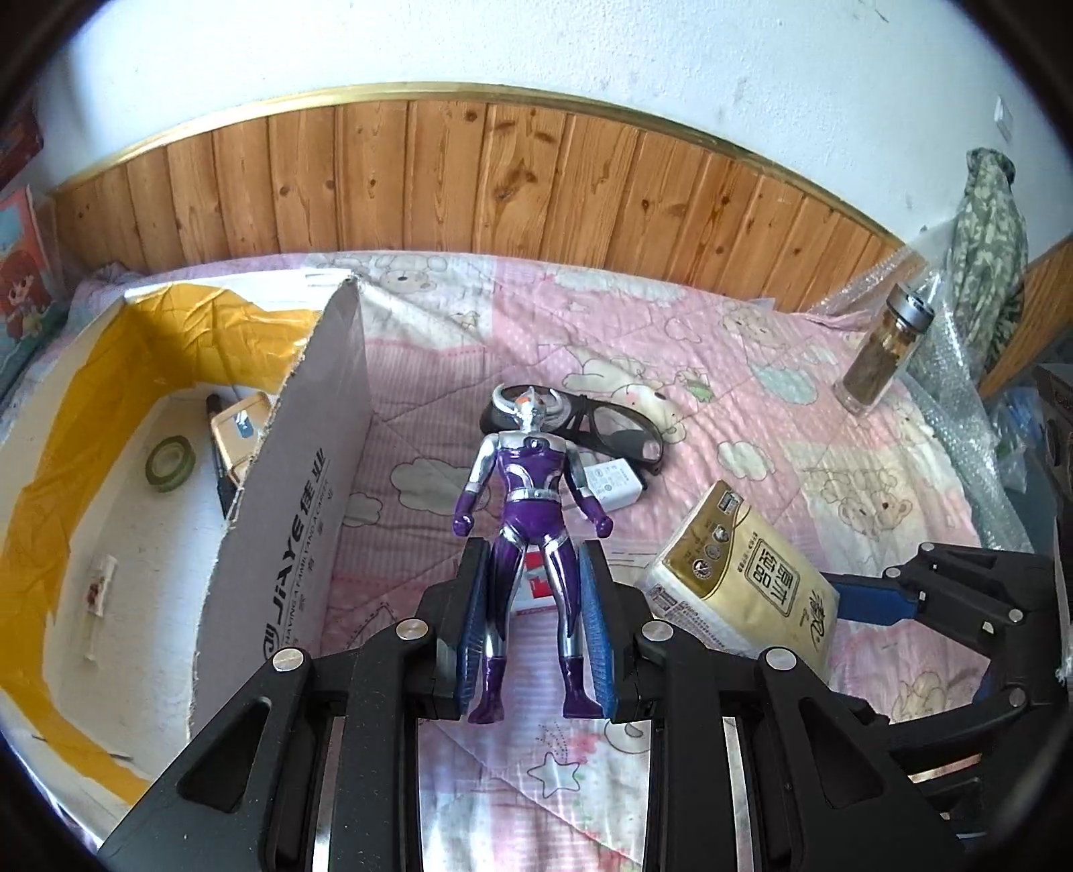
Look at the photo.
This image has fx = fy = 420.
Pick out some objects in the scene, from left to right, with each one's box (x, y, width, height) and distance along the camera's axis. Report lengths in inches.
1. black pen: [206, 392, 31, 127], 8.8 in
2. black sunglasses: [479, 384, 186, 91], 12.2 in
3. beige small box: [638, 481, 200, 198], 4.4 in

